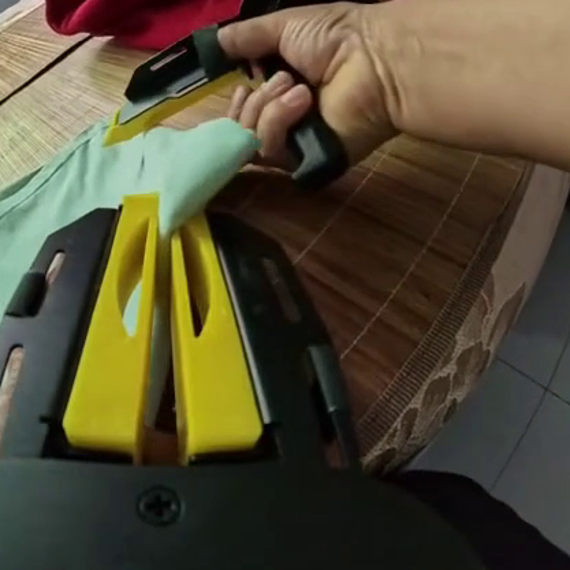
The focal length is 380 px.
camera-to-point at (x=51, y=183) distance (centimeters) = 40.1
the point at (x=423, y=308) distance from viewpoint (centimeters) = 28.8
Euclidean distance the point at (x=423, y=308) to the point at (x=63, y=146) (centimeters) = 50.3
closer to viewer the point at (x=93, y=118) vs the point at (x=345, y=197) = point at (x=345, y=197)
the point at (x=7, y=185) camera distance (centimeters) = 44.3
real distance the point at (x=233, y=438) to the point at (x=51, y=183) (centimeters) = 45.6
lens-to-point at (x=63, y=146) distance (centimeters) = 46.7
